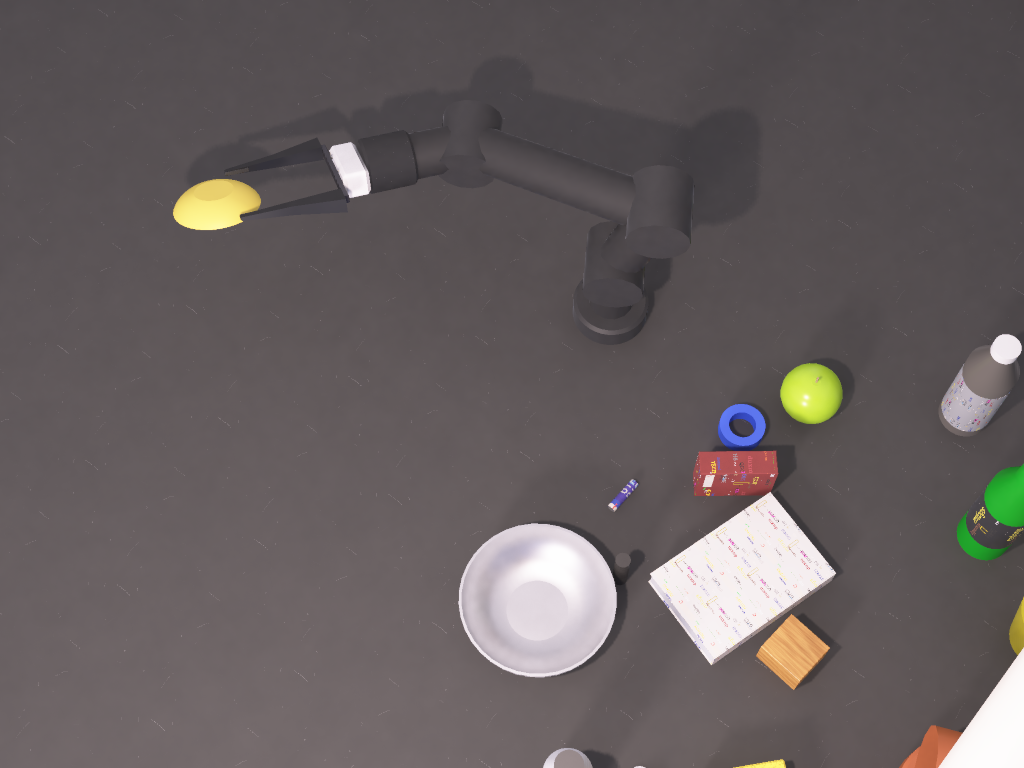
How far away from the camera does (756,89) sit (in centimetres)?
198.6

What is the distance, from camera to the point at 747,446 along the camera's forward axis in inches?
69.07

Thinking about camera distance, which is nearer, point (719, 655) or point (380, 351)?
point (719, 655)

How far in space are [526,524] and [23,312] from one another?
0.691 m

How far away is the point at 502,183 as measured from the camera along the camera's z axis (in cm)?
192.8

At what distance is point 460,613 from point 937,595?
0.541 m

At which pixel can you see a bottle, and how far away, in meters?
(981,386), 1.661 meters

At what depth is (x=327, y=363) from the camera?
1822 millimetres

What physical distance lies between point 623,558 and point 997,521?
40.4 centimetres

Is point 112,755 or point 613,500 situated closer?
point 112,755

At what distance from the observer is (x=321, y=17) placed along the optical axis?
204.2 centimetres

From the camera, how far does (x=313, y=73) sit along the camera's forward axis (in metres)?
2.003

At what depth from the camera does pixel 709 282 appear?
6.117ft

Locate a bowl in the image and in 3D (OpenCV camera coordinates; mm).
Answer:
[215,204], at (-328, -198, 1654)

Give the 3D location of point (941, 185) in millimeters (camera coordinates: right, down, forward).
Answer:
(551, -255, 1921)

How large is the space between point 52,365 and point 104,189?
0.832ft

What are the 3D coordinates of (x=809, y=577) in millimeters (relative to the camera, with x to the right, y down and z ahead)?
(332, 216, 1673)

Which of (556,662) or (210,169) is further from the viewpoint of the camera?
(210,169)

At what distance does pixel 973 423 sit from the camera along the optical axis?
173.9 centimetres
